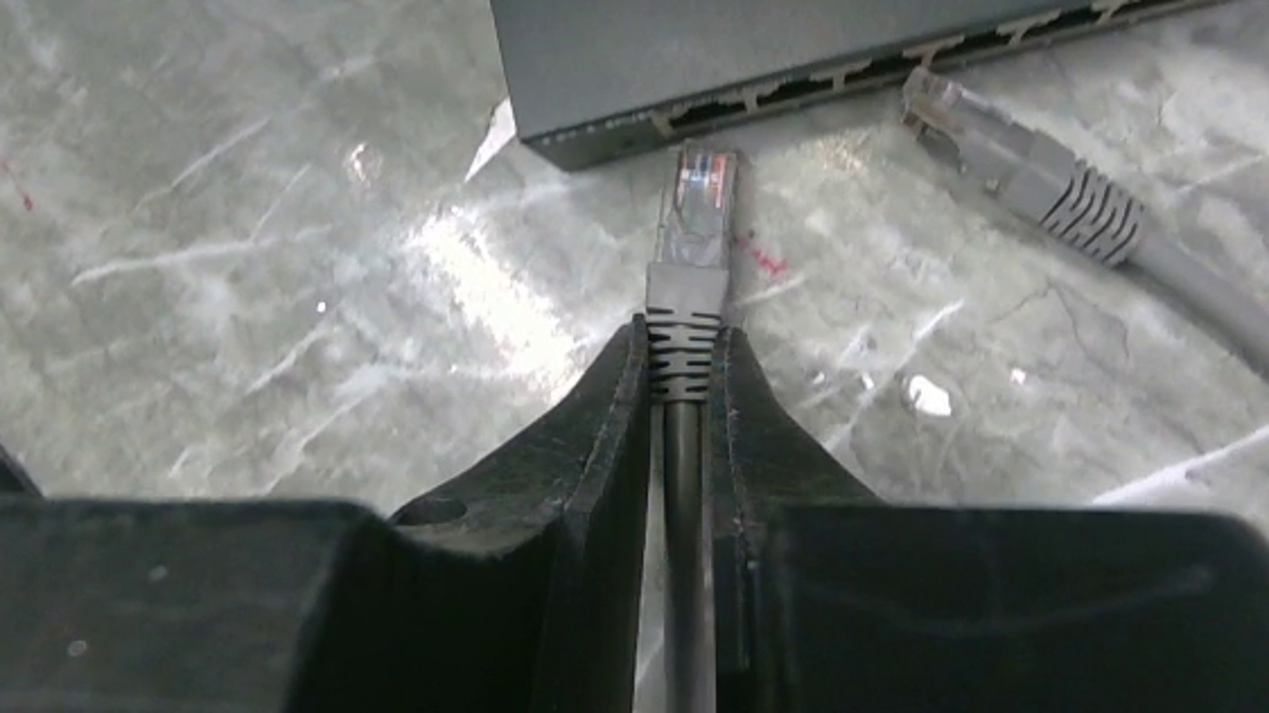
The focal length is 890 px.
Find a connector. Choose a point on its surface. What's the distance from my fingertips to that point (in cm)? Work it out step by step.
Where the fingertips would meet: pixel (680, 349), depth: about 14.9 cm
Connector: pixel (1019, 163), depth: about 14.1 cm
Ahead = object depth - fingertip depth = 14.1 - 14.9 = -0.8 cm
Right of the fingertips: about 5.4 cm
Down from the fingertips: about -3.0 cm
Total distance = sqrt(ahead^2 + right^2 + down^2) = sqrt((-0.8)^2 + 5.4^2 + (-3.0)^2) = 6.2 cm
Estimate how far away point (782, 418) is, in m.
0.10
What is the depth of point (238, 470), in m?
0.16
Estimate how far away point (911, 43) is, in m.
0.13
